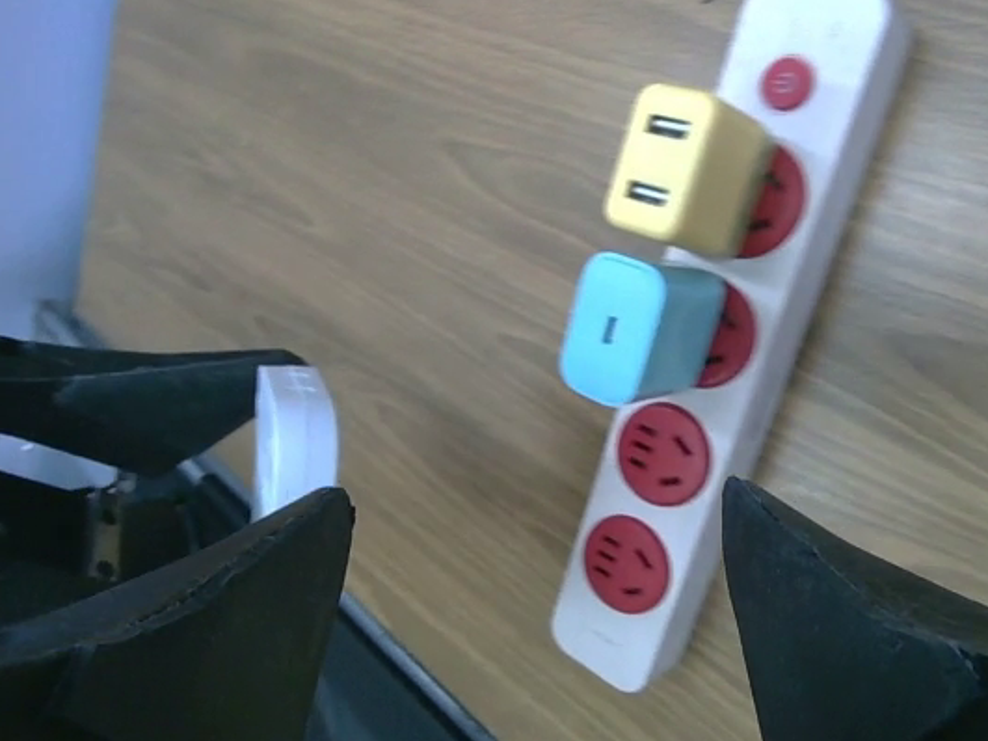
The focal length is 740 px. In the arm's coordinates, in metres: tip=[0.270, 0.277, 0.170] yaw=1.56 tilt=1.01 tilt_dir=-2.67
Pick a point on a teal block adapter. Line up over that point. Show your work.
Teal block adapter: at (635, 330)
Going straight down, the gripper lands at: (782, 448)
Offset right in the picture ≈ -0.013 m
Offset up in the picture ≈ 0.038 m
Picture right, in the arm's axes = (cos(yaw), sin(yaw)) = (cos(1.56), sin(1.56)) = (0.011, 1.000)
Picture up, in the arm's axes = (-sin(yaw), cos(yaw)) = (-1.000, 0.011)
Move = offset right * picture right + offset up * picture up = -0.013 * (0.011, 1.000) + 0.038 * (-1.000, 0.011) = (-0.038, -0.013) m
New position = tip + move = (0.270, 0.277) + (-0.038, -0.013) = (0.232, 0.264) m
Length of the move = sqrt((-0.038)^2 + (-0.013)^2) = 0.040 m
Lined up before the move (within 0.02 m)? 0.040 >= 0.02, so no
